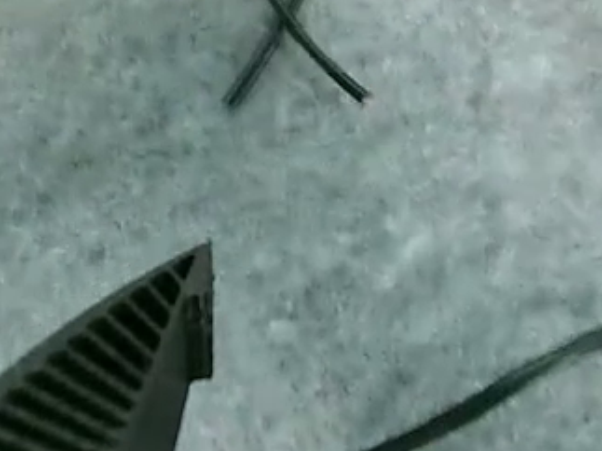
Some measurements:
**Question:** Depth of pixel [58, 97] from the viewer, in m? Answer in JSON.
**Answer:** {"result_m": 0.243}

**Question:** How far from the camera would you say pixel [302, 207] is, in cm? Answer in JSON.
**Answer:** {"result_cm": 23.3}

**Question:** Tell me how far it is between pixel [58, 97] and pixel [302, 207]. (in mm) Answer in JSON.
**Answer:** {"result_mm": 80}

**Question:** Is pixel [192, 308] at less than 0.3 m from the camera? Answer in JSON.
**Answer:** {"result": true}

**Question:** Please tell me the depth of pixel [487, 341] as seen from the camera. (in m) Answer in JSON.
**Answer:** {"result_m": 0.228}

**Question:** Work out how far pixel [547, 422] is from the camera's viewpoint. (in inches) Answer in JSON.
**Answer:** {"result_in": 8.9}

